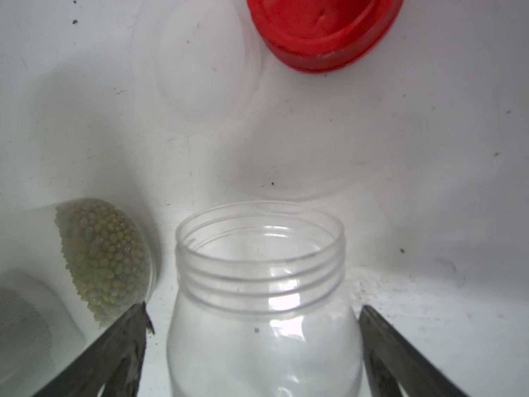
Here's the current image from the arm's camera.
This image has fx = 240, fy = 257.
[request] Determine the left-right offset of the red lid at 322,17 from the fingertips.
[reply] Close to 2.7 centimetres to the right.
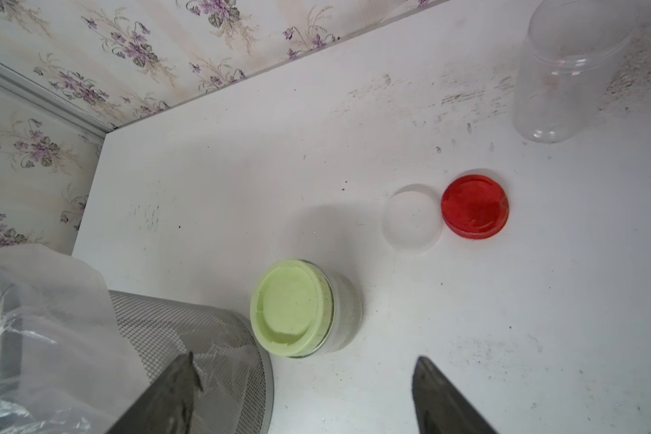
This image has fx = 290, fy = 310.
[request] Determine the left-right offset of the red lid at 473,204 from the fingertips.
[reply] Close to 18.0 centimetres to the right.
